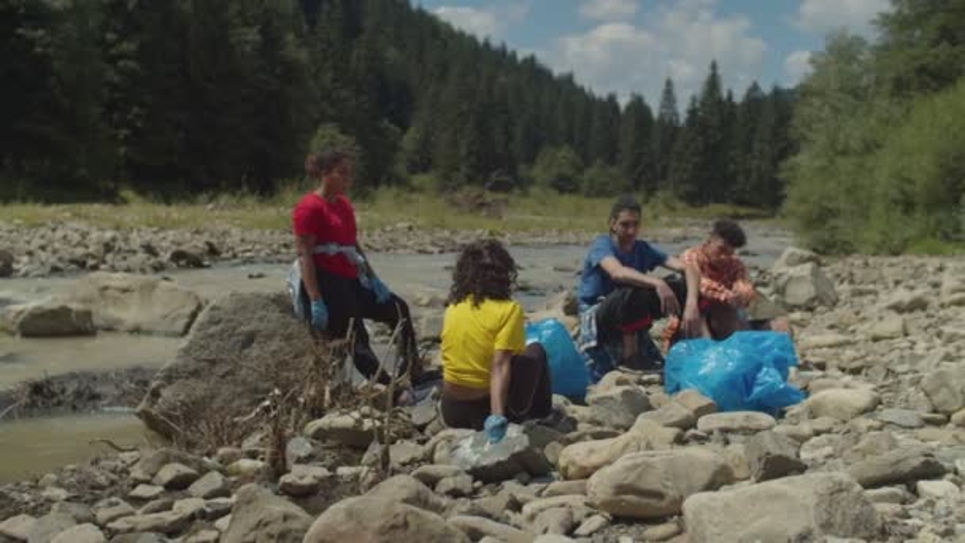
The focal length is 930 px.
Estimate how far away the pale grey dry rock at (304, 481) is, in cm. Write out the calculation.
Edges: (280, 476), (328, 478)
Physical span: about 22.5 cm
Span in pixels = sqrt((328 - 280)^2 + (478 - 476)^2) = 48 px
Distance from the camera = focal length * physical span / span in pixels = 930 * 22.5 / 48 = 435.9 cm
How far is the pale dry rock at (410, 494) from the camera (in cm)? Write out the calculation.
Edges: (369, 489), (444, 509)
Physical span: about 31.5 cm
Span in pixels = sqrt((444 - 369)^2 + (509 - 489)^2) = 78 px
Distance from the camera = focal length * physical span / span in pixels = 930 * 31.5 / 78 = 375.6 cm
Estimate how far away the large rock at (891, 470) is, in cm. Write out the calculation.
Edges: (849, 473), (939, 460)
Physical span: about 35.5 cm
Span in pixels = sqrt((939 - 849)^2 + (473 - 460)^2) = 91 px
Distance from the camera = focal length * physical span / span in pixels = 930 * 35.5 / 91 = 362.8 cm
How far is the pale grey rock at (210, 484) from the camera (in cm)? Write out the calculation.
Edges: (187, 491), (228, 479)
Physical span: about 19.9 cm
Span in pixels = sqrt((228 - 187)^2 + (491 - 479)^2) = 43 px
Distance from the camera = focal length * physical span / span in pixels = 930 * 19.9 / 43 = 430.4 cm
